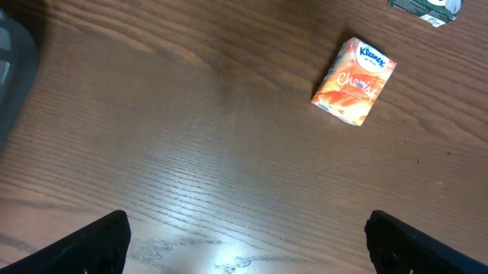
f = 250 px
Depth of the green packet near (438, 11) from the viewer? 9.7 in
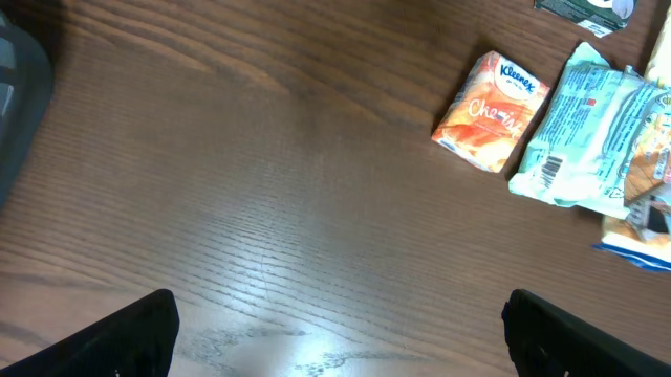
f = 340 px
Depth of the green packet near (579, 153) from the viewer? 9.4 in
